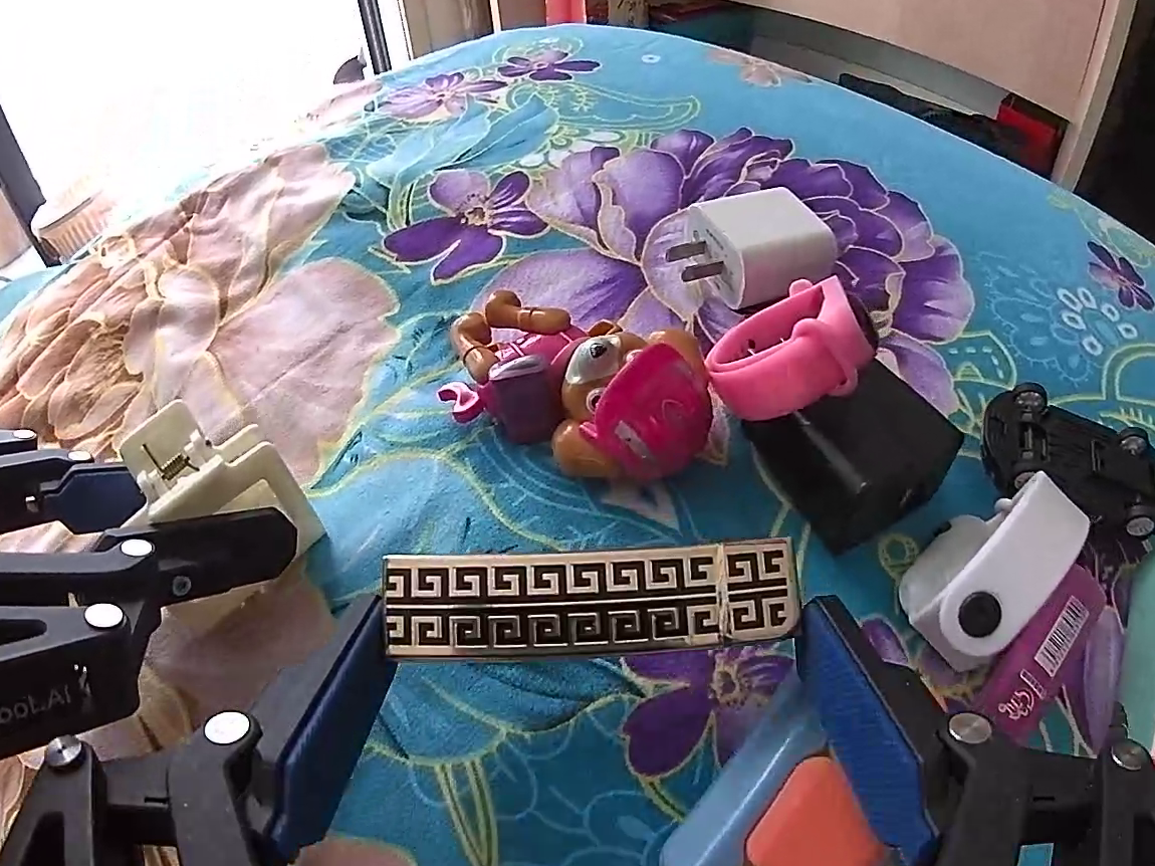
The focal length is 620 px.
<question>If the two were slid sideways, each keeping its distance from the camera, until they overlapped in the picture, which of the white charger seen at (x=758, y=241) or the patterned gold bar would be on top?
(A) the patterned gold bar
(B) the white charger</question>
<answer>(A) the patterned gold bar</answer>
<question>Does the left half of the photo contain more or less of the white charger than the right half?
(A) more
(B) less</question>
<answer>(B) less</answer>
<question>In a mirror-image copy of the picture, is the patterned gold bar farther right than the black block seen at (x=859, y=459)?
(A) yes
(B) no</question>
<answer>(A) yes</answer>
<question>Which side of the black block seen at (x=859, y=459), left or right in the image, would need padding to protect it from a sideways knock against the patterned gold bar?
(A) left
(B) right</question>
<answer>(A) left</answer>
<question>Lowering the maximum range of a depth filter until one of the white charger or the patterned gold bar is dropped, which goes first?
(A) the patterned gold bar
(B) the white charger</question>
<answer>(B) the white charger</answer>
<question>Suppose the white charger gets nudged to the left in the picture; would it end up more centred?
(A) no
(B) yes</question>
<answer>(B) yes</answer>
